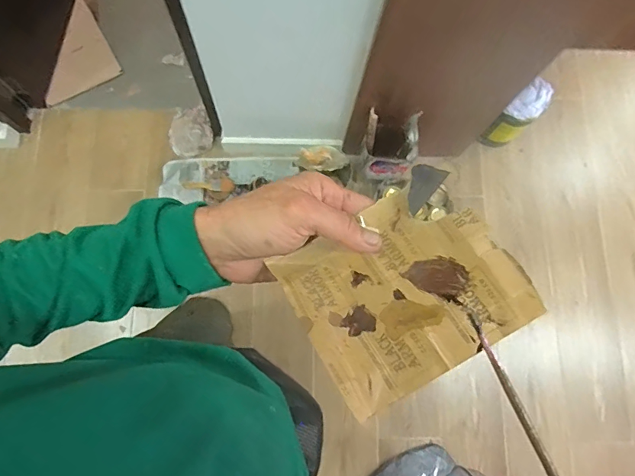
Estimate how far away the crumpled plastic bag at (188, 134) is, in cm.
152.7
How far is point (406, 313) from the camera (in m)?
0.268
